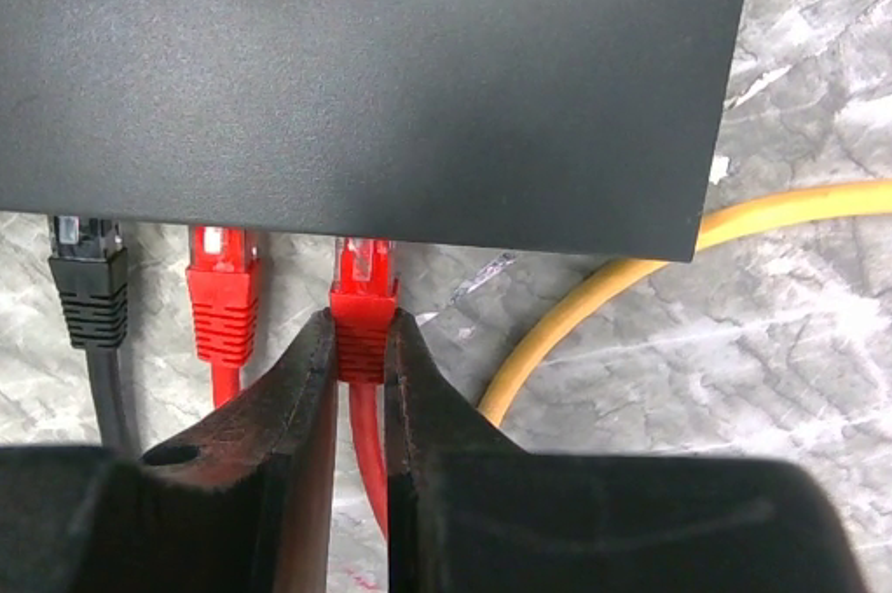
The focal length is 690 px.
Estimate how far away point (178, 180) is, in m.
0.120
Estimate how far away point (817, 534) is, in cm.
3.2
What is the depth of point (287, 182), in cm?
11.8
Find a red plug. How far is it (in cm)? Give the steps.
Pixel: (224, 272)
Endpoints: (194, 316), (255, 316)
Span in the image = 255 - 194 = 61 px
True span ~ 1.2 cm
Depth = focal length * true span / span in the image = 690 * 1.2 / 61 = 13.6 cm
